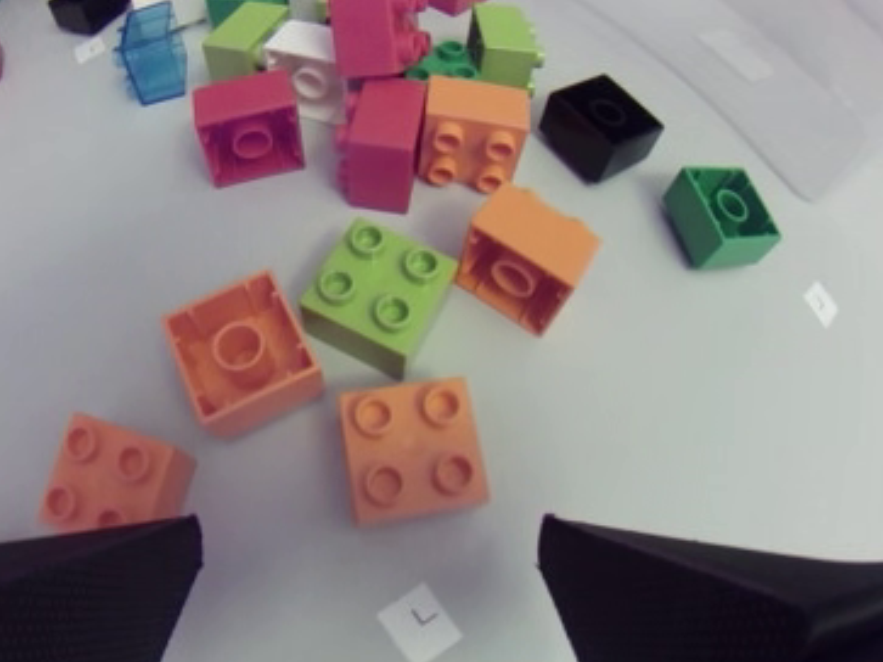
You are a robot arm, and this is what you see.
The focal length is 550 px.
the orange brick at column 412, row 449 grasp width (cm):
3.2
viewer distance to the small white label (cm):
13.2
